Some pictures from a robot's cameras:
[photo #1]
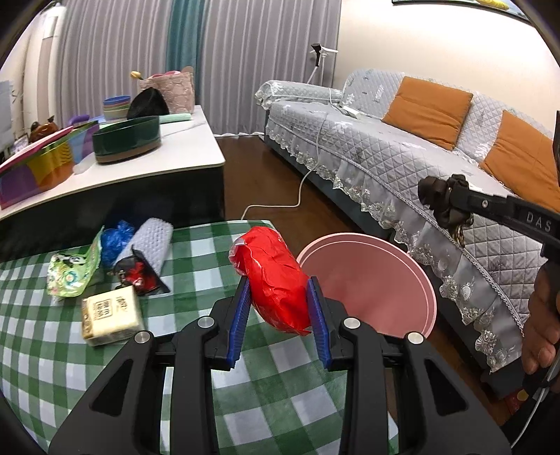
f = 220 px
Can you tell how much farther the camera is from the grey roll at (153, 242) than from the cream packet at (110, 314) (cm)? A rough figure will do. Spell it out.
Nine centimetres.
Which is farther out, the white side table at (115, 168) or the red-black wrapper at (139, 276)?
The white side table.
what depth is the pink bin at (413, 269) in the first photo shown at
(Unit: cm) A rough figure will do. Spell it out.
Thirty-four centimetres.
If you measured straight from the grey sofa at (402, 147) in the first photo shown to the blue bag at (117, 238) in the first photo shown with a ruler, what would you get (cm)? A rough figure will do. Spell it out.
Seventy-three centimetres.
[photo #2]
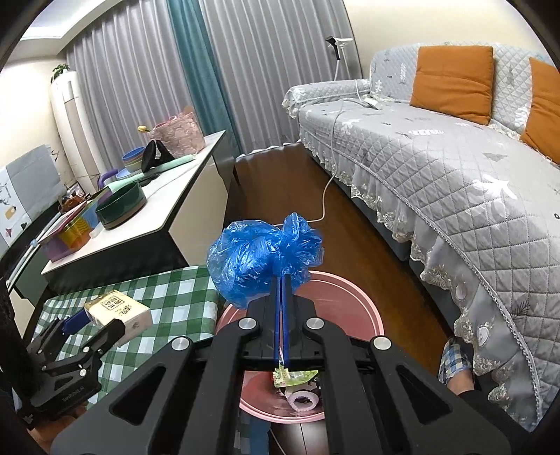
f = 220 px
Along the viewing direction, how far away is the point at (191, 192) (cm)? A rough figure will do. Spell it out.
Fifty-one centimetres.
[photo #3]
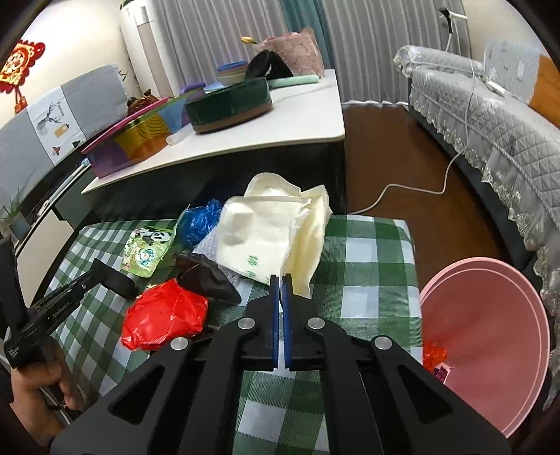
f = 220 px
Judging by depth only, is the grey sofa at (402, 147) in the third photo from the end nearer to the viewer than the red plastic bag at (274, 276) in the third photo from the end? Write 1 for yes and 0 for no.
0
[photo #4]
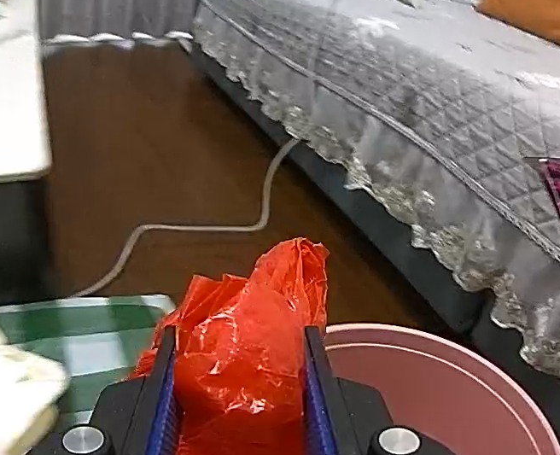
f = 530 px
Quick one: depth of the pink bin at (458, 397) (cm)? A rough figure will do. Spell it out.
Forty centimetres.
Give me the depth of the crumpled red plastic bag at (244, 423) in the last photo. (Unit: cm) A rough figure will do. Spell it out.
Eleven centimetres.
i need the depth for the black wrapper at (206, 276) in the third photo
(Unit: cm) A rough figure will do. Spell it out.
Seventeen centimetres.
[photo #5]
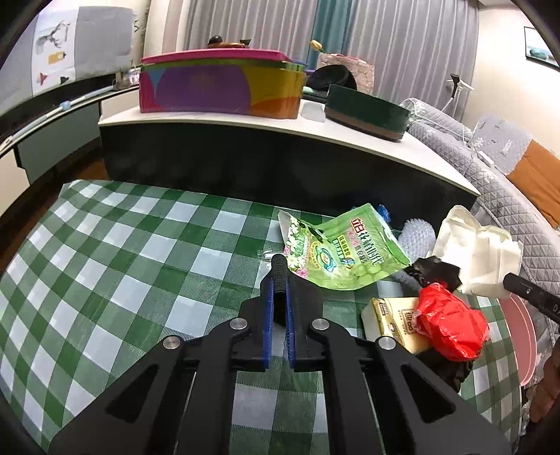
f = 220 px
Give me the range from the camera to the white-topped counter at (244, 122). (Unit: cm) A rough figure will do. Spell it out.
Twenty-one centimetres.
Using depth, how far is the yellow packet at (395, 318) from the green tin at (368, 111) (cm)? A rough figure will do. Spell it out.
Twenty-six centimetres.
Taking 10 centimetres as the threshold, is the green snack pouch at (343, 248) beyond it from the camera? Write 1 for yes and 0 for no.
1
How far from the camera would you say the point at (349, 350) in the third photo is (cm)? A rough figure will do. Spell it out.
Six centimetres.
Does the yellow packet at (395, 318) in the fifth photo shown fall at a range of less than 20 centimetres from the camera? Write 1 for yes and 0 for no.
1
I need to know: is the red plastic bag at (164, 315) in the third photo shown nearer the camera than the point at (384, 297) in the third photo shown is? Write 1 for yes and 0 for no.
1
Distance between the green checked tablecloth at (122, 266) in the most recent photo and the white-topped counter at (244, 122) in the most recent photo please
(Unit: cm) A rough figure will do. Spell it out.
Nineteen centimetres.
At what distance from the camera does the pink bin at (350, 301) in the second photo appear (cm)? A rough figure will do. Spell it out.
Thirty-two centimetres.
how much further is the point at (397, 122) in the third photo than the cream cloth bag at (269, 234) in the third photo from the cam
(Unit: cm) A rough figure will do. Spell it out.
One hundred three centimetres.
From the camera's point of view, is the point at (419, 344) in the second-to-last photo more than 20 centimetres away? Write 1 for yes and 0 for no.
1
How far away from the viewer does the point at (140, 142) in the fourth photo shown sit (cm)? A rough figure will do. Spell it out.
One hundred twenty-three centimetres.
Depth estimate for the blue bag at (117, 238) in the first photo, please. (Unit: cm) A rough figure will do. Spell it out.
Twenty-four centimetres.
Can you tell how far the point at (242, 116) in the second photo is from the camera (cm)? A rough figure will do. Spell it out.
One hundred ninety-one centimetres.
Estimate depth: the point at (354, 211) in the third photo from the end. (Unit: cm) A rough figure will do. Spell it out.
Sixty-eight centimetres.
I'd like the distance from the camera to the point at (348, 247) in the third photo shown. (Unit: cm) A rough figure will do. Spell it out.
Twenty-one centimetres.
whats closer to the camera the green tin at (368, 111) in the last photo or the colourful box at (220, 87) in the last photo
The colourful box.
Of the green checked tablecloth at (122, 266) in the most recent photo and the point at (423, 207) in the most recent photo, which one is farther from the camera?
The point at (423, 207) in the most recent photo.
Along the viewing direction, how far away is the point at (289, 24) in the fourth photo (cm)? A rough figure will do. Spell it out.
One hundred four centimetres.
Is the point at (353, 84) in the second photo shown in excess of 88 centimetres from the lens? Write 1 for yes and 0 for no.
1
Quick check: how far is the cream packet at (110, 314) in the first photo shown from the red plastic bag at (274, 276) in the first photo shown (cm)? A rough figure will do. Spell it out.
Eighteen centimetres.
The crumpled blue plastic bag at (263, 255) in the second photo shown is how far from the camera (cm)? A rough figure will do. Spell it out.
Twelve centimetres.
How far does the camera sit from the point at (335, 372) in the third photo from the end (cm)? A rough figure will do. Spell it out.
Five centimetres.
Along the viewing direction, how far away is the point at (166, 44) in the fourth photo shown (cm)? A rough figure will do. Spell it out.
Two hundred seven centimetres.
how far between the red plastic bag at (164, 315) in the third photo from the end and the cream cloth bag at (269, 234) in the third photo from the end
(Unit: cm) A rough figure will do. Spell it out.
Eleven centimetres.
